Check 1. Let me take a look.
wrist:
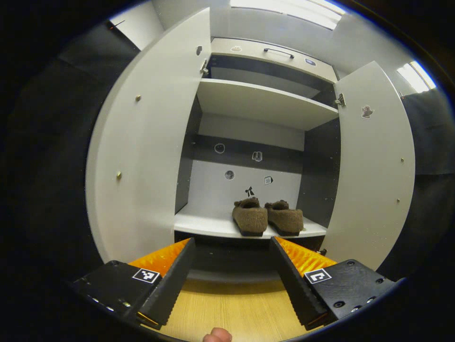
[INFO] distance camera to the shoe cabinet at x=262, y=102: 451 millimeters
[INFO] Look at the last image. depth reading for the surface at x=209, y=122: 613 millimeters
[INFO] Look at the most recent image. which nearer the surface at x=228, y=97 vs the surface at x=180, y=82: The surface at x=180, y=82
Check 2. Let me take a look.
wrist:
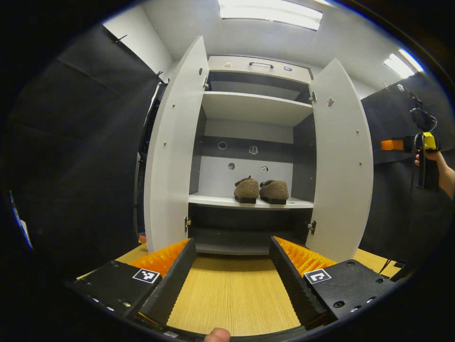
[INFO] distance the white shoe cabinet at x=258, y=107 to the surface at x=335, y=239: 638 millimeters
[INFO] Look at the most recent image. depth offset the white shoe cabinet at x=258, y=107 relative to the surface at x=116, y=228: -145 millimeters
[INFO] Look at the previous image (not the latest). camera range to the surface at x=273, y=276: 346 millimeters
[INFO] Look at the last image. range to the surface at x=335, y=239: 298 millimeters
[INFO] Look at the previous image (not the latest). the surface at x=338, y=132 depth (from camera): 388 millimeters
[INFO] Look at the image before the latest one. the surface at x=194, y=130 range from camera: 535 millimeters
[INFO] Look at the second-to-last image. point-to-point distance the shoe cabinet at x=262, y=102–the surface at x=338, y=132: 279 millimeters
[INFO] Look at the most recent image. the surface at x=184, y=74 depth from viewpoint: 298 millimeters
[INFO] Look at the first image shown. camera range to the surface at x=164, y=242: 264 millimeters
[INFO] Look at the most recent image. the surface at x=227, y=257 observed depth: 535 millimeters
